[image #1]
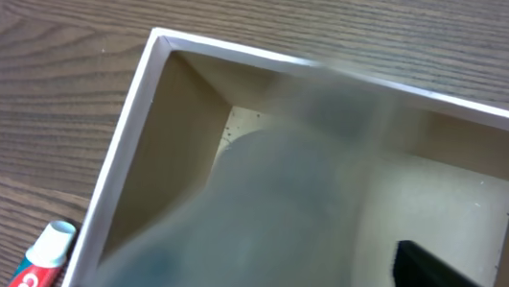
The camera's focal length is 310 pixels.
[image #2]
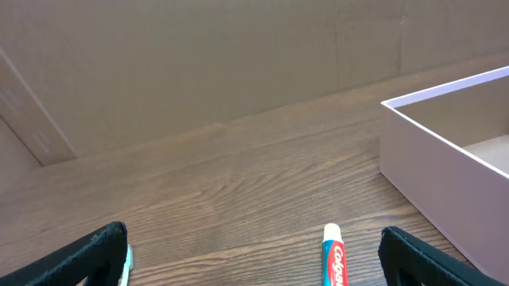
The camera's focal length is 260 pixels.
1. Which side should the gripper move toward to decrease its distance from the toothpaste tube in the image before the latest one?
left
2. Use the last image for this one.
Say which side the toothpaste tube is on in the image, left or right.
right
